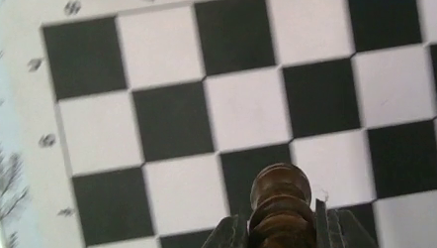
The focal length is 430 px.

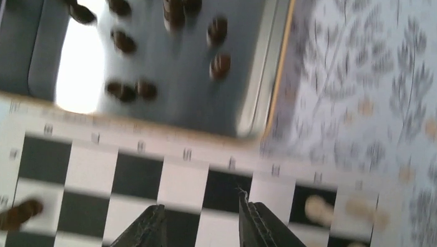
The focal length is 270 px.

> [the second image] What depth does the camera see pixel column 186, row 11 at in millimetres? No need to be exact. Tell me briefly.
Somewhere near 210 mm.
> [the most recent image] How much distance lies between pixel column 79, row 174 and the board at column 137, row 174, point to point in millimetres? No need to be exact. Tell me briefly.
46 mm or so.
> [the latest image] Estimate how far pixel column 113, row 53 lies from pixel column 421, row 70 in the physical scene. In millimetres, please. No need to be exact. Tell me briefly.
Roughly 262 mm in a straight line.
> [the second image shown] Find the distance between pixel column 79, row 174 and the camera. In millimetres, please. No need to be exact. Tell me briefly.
That's 206 mm.
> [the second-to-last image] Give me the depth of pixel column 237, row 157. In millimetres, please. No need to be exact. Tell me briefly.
Its depth is about 214 mm.
